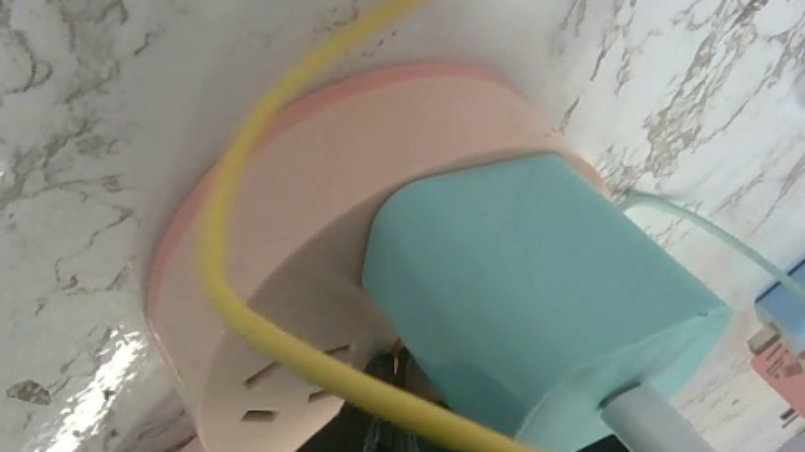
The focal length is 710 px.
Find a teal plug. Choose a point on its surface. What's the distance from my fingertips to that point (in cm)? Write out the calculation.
Where the fingertips would meet: at (392, 368), depth: about 14.9 cm
Teal plug: at (525, 293), depth: about 9.8 cm
Ahead = object depth - fingertip depth = 9.8 - 14.9 = -5.1 cm
Right of the fingertips: about 1.9 cm
Down from the fingertips: about -1.7 cm
Straight-line distance = sqrt(ahead^2 + right^2 + down^2) = sqrt((-5.1)^2 + 1.9^2 + (-1.7)^2) = 5.7 cm
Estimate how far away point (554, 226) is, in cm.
10.7
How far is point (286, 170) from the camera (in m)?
0.118
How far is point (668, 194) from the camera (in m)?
0.227
